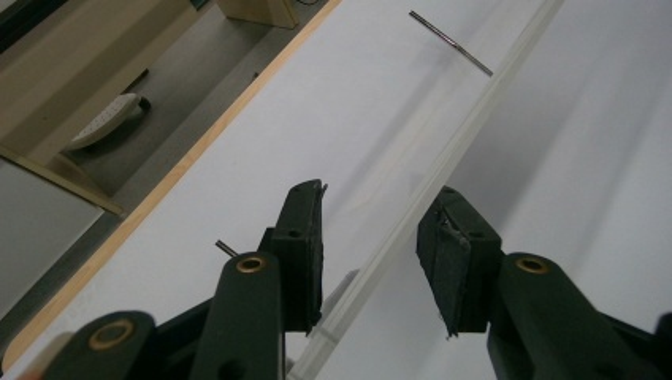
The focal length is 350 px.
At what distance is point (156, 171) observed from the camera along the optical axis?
4.864 ft

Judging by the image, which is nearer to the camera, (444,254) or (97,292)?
(444,254)

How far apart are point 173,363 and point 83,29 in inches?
56.14

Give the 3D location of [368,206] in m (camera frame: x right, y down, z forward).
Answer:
(0.029, 0.015, 0.316)

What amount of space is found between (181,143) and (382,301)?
147.9cm

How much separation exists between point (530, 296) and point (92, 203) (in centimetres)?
157.1

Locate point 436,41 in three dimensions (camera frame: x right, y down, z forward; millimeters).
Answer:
(116, -172, 396)

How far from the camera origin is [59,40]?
42.30 inches

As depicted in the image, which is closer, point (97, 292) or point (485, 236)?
point (485, 236)

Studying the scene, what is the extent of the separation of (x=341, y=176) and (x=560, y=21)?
27.5 cm

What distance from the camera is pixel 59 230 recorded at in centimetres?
124.0

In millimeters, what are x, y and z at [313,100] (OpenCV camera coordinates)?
(-28, -109, 416)

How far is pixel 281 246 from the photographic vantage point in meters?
0.076

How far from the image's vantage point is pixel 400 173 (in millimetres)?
323

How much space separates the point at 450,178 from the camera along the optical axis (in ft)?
0.997

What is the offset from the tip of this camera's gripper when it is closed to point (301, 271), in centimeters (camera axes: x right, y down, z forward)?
(-1.7, 1.1, -3.6)

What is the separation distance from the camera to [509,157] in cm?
29.4

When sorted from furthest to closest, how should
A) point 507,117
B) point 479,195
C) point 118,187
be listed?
point 118,187 > point 507,117 > point 479,195

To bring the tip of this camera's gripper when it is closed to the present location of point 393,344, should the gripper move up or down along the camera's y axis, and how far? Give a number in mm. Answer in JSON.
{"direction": "down", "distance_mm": 106}

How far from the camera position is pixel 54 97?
1129 mm

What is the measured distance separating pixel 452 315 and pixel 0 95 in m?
1.434

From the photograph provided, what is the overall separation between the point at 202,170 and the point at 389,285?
0.888 ft

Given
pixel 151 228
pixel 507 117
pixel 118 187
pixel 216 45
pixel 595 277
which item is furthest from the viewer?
pixel 216 45

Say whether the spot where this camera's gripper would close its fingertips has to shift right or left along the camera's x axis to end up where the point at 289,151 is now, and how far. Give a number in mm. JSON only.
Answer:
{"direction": "left", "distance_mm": 62}

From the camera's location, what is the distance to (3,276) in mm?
1150

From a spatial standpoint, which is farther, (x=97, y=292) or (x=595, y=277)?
(x=97, y=292)

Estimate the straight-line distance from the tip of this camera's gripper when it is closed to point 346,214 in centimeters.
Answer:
20.6
